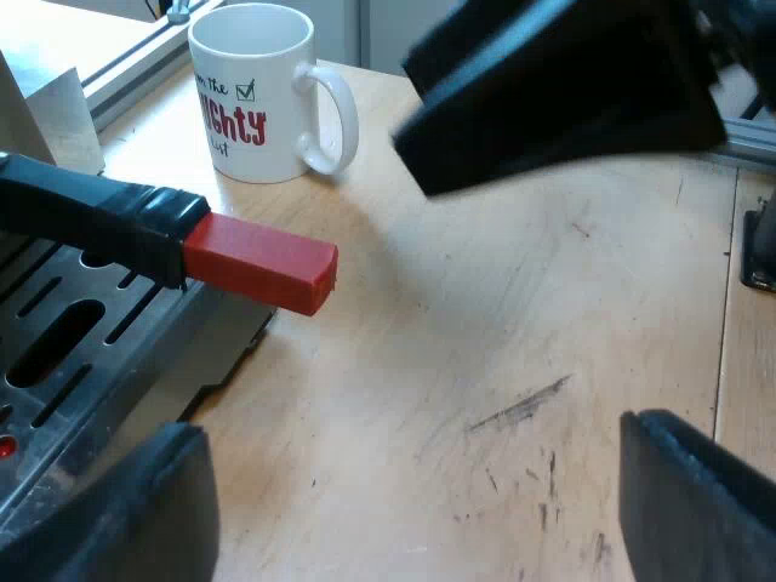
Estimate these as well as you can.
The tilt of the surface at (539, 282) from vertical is 90°.
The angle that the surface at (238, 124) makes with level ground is 87°.
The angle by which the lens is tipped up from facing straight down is 47°.
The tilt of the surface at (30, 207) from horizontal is 83°.
